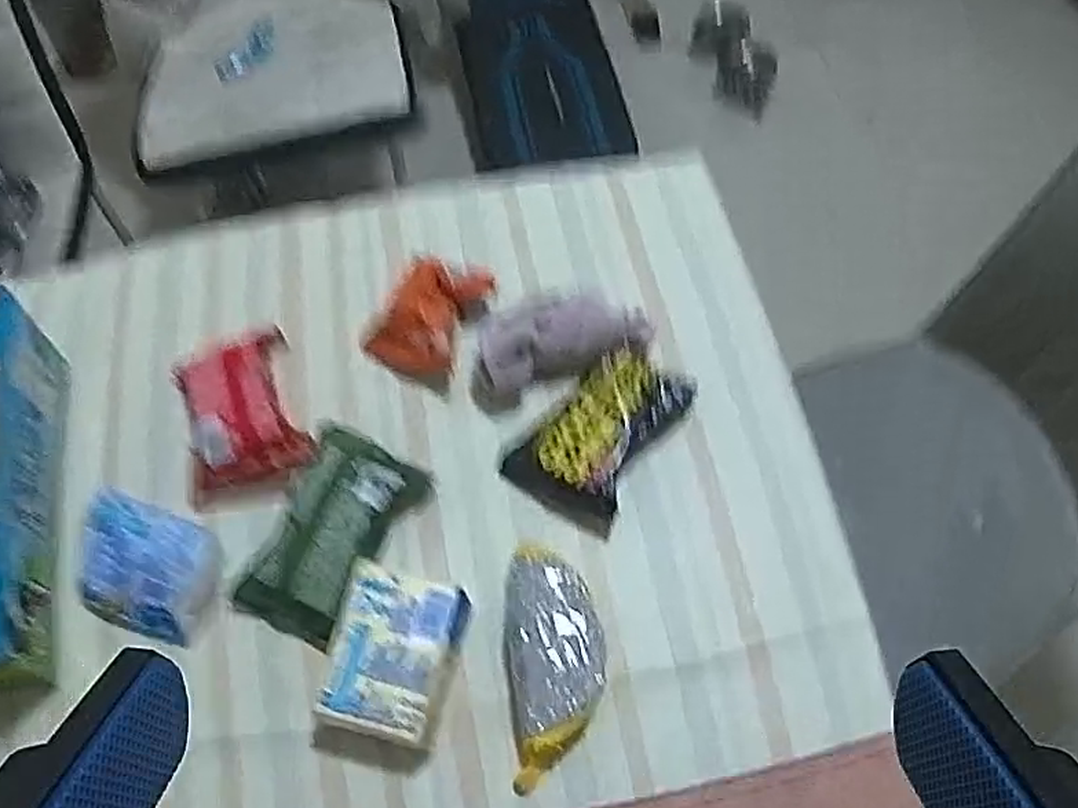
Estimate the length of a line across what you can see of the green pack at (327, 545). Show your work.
Actual span ~ 13.5 cm
Edges: (278, 629), (384, 448)
Span in pixels = sqrt((384 - 278)**2 + (629 - 448)**2) = 210 px
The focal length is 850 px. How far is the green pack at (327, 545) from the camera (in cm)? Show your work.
Depth = focal length * actual span / span in pixels = 850 * 13.5 / 210 = 54.6 cm
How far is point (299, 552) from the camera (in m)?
0.503
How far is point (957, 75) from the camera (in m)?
1.860
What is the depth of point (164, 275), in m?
0.643
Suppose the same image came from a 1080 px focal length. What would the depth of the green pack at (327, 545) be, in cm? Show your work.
Depth = focal length * actual span / span in pixels = 1080 * 13.5 / 210 = 69.4 cm
